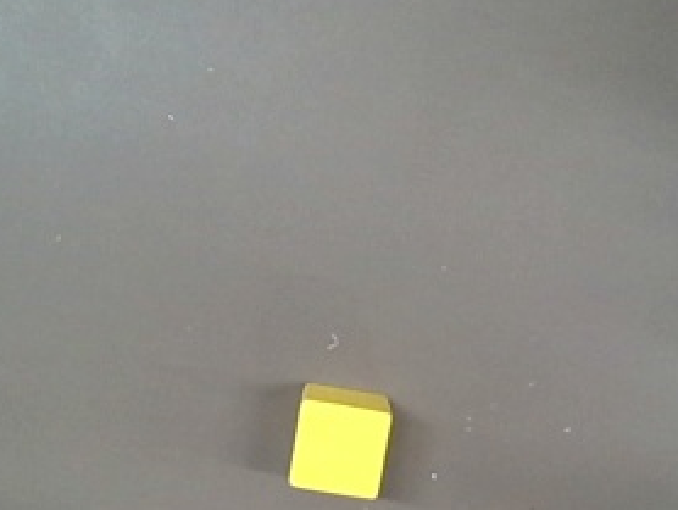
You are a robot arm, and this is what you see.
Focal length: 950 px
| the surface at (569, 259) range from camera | 54.4 cm |
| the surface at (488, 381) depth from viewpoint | 54.9 cm |
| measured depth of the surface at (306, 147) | 54.8 cm |
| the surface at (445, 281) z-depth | 54.8 cm |
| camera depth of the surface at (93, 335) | 55.8 cm |
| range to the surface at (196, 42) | 54.9 cm |
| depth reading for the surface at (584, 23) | 53.8 cm |
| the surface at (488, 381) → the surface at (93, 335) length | 23.4 cm |
